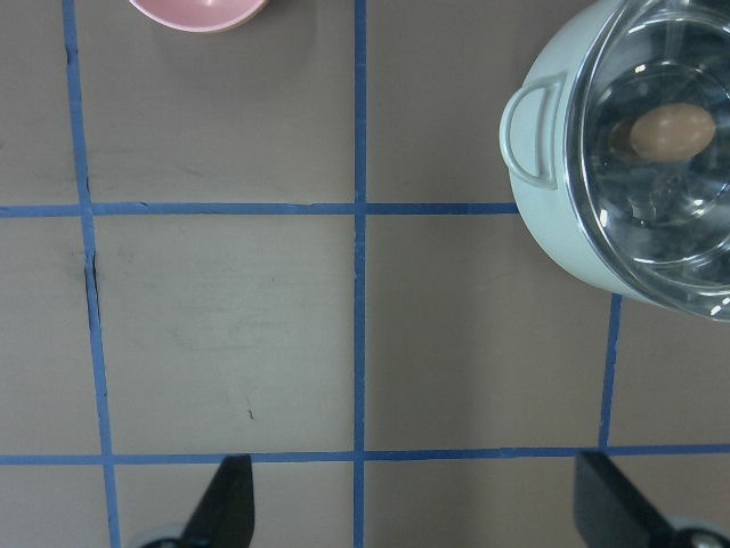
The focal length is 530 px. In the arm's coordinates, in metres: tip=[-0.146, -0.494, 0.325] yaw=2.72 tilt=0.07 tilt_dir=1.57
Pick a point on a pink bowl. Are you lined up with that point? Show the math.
Pink bowl: at (211, 19)
Going straight down, the gripper lands at: (372, 280)
Offset right in the image ≈ -0.124 m
Offset up in the image ≈ 0.214 m
Image right, in the arm's axes = (cos(yaw), sin(yaw)) = (cos(2.72), sin(2.72)) = (-0.912, 0.409)
Image up, in the arm's axes = (-sin(yaw), cos(yaw)) = (-0.409, -0.912)
Move = offset right × image right + offset up × image up = -0.124 × (-0.912, 0.409) + 0.214 × (-0.409, -0.912) = (0.026, -0.246) m
Target = tip + move = (-0.146, -0.494) + (0.026, -0.246) = (-0.120, -0.740) m
Distance to move = √(0.026² + (-0.246)²) = 0.247 m
Lined up (within 0.02 m)? 0.247 ≥ 0.02, so no
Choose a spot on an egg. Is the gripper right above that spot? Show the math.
Egg: at (673, 131)
Going straight down, the gripper lands at: (372, 280)
Offset right in the image ≈ 0.222 m
Offset up in the image ≈ 0.123 m
Image right, in the arm's axes = (cos(yaw), sin(yaw)) = (cos(2.72), sin(2.72)) = (-0.912, 0.409)
Image up, in the arm's axes = (-sin(yaw), cos(yaw)) = (-0.409, -0.912)
Move = offset right × image right + offset up × image up = 0.222 × (-0.912, 0.409) + 0.123 × (-0.409, -0.912) = (-0.253, -0.021) m
Target = tip + move = (-0.146, -0.494) + (-0.253, -0.021) = (-0.399, -0.515) m
Distance to move = √((-0.253)² + (-0.021)²) = 0.254 m
Lined up (within 0.02 m)? 0.254 ≥ 0.02, so no
